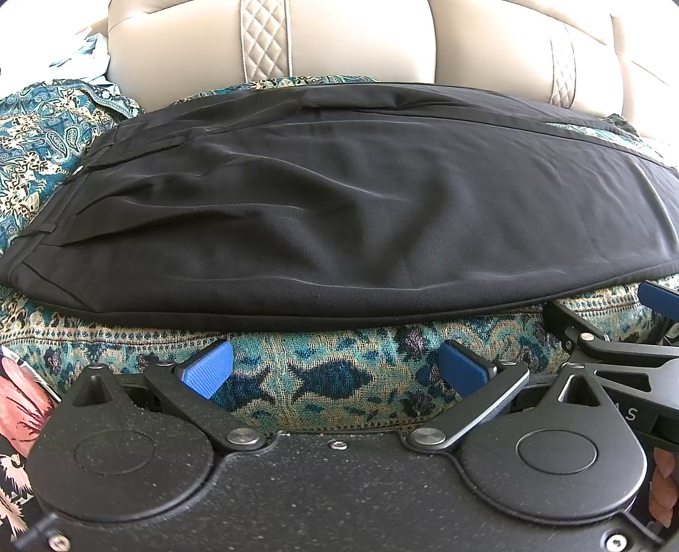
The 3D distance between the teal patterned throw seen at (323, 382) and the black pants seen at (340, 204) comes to 106 mm.
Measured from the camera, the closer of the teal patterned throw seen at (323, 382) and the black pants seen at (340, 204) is the teal patterned throw.
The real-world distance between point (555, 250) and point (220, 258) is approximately 212 mm.
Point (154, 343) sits 146 mm from the camera.
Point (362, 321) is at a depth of 150 mm.
